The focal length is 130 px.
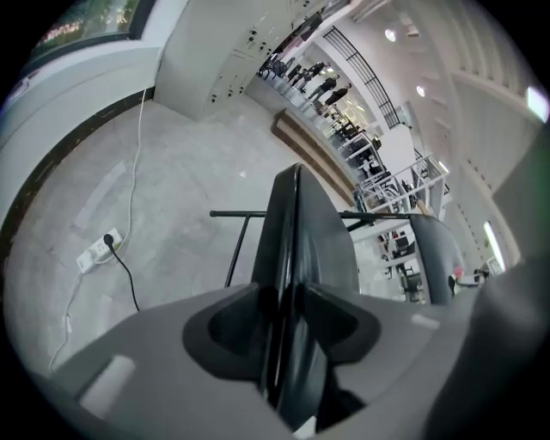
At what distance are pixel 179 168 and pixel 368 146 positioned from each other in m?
3.797

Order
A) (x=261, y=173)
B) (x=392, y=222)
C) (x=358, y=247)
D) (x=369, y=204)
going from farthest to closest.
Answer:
(x=369, y=204) > (x=358, y=247) > (x=261, y=173) > (x=392, y=222)

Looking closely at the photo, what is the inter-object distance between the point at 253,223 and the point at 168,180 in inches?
18.51

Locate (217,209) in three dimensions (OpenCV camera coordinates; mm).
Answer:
(-287, -52, 580)

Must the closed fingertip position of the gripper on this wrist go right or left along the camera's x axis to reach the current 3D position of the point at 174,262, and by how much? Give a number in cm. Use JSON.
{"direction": "left", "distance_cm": 38.4}

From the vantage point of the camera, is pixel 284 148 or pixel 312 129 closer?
pixel 284 148

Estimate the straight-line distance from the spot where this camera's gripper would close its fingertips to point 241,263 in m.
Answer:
0.495

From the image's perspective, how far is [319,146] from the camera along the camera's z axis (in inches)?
64.50

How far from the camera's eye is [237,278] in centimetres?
51.4

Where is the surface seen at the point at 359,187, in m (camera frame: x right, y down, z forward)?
(1.576, -0.632, 2.250)

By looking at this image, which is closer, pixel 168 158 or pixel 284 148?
pixel 168 158

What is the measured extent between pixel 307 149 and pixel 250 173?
1.041 metres

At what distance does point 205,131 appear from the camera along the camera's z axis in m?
0.692

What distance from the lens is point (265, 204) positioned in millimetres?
801

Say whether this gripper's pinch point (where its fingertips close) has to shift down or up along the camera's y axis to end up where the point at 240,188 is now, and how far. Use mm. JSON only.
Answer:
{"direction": "up", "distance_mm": 235}

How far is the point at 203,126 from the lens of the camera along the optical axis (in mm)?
691

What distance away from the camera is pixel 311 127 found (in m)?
1.691

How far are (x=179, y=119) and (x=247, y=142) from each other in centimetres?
51.6

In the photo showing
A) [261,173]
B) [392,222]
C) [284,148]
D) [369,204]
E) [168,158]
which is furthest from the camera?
[369,204]

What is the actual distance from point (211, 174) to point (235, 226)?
30.7 centimetres

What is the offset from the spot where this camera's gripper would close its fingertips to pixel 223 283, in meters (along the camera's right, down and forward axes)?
(-0.230, 0.199, 0.357)

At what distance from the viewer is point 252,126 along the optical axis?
1.071m

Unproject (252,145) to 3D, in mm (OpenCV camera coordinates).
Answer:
(-212, -602, 952)

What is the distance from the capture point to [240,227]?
62.3cm

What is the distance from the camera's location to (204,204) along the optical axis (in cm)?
54.3

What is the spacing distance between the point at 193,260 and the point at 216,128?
0.885 meters
